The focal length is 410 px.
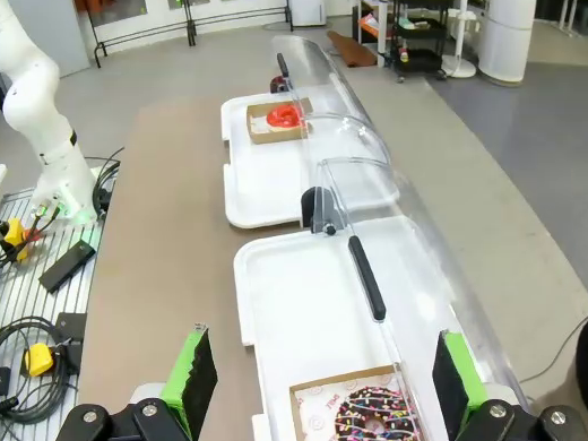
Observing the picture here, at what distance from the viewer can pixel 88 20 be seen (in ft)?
11.95

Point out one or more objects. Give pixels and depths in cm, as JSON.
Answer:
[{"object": "chocolate sprinkled donut", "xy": [379, 418], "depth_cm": 41.5}]

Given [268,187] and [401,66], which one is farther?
[401,66]

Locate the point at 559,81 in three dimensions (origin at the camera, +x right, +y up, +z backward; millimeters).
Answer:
(2385, 1273, -3007)

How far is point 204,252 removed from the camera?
66.6 cm

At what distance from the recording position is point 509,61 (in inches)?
109.40

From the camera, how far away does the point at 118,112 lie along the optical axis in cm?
287.1

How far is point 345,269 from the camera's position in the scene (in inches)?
23.95

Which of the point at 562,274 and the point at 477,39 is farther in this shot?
the point at 477,39

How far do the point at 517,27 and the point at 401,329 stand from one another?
10.045ft

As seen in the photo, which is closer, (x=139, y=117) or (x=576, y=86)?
(x=139, y=117)

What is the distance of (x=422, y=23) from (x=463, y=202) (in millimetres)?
1619

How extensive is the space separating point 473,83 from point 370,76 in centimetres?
84.3

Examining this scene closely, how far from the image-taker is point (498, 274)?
163.3 centimetres

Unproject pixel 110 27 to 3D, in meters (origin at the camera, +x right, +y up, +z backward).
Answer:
(-1.984, 2.087, -3.775)

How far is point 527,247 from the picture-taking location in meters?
1.73

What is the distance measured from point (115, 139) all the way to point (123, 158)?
1.92 metres

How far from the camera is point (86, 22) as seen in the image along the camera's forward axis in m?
3.64
